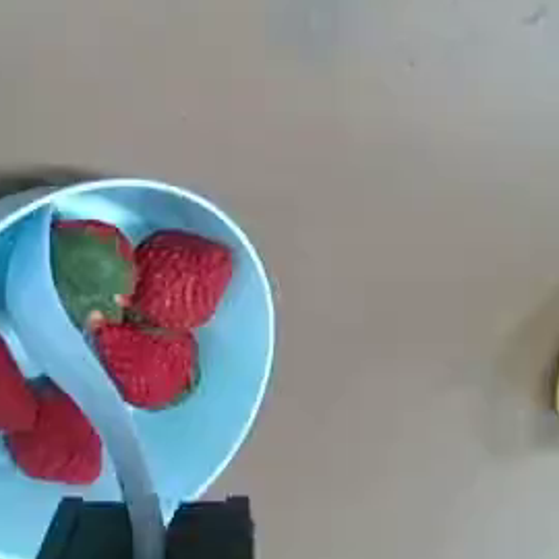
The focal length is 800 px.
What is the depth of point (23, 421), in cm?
24.7
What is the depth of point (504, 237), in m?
0.396
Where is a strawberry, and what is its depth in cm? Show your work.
Pixel: (187, 268)
Endpoints: (166, 325), (192, 234)
Size in the image = √((192 - 166)² + (325 - 234)²) = 95 px
True size ≈ 3.0 cm
Distance from the camera = focal length × true size / size in the image = 800 × 3.0 / 95 = 25.3 cm
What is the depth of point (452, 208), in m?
0.365
